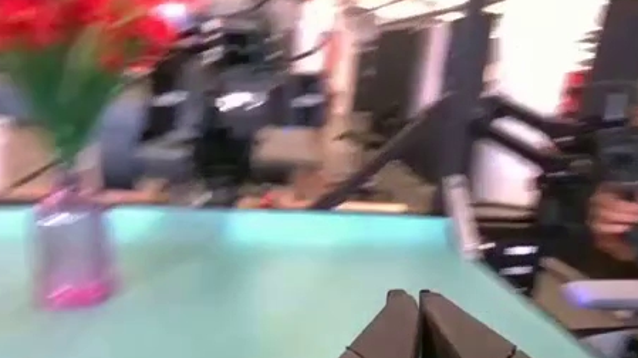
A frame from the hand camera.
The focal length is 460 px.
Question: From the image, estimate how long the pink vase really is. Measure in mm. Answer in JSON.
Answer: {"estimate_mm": 126}

